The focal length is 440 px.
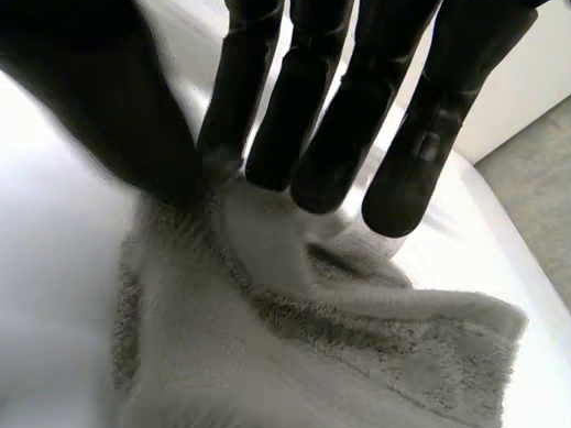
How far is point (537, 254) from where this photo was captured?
680 millimetres

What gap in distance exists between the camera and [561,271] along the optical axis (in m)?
0.647

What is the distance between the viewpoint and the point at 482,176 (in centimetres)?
81.1

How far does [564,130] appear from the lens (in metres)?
0.729

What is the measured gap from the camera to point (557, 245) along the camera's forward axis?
66.7 centimetres

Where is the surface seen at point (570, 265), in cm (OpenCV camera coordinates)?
(41.0, 7.5, 64.1)

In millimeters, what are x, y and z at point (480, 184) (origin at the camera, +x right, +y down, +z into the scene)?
(323, -49, 739)

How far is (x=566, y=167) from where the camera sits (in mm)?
704

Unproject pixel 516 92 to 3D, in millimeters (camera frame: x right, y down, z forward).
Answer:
(367, -192, 713)

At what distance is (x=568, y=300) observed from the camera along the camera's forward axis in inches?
24.57

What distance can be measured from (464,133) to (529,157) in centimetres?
11.7

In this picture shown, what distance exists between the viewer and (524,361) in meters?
0.391

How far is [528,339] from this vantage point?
432 mm
